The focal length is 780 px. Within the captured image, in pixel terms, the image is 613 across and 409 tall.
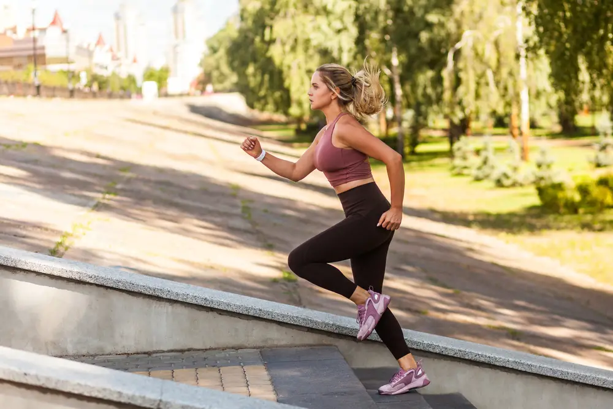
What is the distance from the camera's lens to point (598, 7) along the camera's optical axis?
13133 millimetres

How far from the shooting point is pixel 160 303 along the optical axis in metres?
4.64

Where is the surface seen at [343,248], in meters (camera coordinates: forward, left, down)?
(3.94, -0.19, 0.22)

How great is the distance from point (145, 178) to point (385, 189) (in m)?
8.29

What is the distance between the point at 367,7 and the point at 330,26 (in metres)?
1.45

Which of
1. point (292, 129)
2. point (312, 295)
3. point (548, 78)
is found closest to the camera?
point (312, 295)

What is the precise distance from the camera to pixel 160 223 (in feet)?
33.0

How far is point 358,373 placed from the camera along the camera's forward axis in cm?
467

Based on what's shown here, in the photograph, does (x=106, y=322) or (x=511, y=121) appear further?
(x=511, y=121)

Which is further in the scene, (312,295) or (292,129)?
(292,129)

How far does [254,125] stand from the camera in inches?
2950

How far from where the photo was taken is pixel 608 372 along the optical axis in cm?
481

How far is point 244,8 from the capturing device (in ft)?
128

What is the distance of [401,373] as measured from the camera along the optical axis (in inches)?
166

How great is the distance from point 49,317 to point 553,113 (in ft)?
170

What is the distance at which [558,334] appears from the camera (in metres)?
7.31

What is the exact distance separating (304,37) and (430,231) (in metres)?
17.0

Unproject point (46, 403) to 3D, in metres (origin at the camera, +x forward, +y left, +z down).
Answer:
(3.11, 1.04, 0.80)

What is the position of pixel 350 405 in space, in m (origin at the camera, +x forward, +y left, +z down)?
(3.88, -0.22, 1.00)

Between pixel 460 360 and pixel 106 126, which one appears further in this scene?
pixel 106 126

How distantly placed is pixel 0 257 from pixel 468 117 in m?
25.9

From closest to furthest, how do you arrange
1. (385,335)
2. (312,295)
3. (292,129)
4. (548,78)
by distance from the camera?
1. (385,335)
2. (312,295)
3. (548,78)
4. (292,129)

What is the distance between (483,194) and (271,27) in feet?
56.2
